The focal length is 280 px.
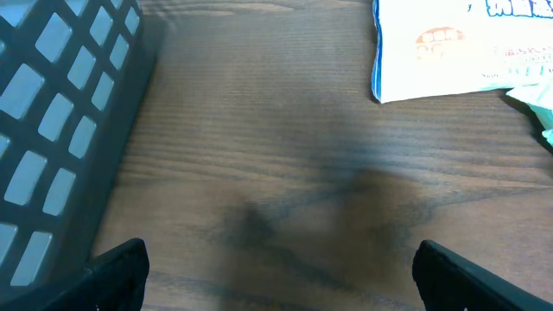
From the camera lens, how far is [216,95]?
0.23 meters

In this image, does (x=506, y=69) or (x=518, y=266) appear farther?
(x=506, y=69)

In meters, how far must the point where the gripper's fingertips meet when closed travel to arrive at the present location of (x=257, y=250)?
0.09

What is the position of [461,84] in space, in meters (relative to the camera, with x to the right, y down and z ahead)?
(0.129, -0.051, 0.196)

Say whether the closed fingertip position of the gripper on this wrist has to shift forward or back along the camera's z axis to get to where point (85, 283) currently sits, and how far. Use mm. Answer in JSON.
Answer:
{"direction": "back", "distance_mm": 25}

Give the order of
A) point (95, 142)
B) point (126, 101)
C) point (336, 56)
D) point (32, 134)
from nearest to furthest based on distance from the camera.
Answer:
point (32, 134), point (95, 142), point (126, 101), point (336, 56)

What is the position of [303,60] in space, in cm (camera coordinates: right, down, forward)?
(2.2, -8.1, 23.8)

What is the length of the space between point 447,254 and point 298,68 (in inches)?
7.43

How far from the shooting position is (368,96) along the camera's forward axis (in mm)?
214

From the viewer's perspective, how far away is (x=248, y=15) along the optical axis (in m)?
0.27

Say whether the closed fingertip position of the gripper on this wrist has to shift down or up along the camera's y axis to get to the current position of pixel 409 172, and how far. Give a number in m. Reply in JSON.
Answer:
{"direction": "up", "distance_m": 0.023}

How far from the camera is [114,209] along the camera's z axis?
0.20 metres

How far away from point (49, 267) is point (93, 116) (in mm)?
92

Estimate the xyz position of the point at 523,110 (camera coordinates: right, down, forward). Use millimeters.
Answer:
(171, -32, 194)

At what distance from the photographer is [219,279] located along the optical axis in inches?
6.74

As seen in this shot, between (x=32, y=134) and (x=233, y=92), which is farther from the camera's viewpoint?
(x=233, y=92)

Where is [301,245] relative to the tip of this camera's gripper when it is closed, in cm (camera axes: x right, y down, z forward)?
(1.5, 2.2, 7.9)

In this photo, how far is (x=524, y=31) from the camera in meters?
0.19

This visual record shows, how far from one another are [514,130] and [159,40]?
305mm

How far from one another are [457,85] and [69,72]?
24.9cm

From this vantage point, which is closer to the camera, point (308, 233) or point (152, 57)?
point (308, 233)

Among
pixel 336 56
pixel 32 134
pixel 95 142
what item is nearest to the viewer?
pixel 32 134

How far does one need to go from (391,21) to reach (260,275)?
0.22m

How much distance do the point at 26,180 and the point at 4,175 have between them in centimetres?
1.1

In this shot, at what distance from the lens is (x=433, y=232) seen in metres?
0.17

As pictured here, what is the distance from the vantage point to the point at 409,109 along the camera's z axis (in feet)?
0.67

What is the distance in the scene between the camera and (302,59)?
0.24 metres
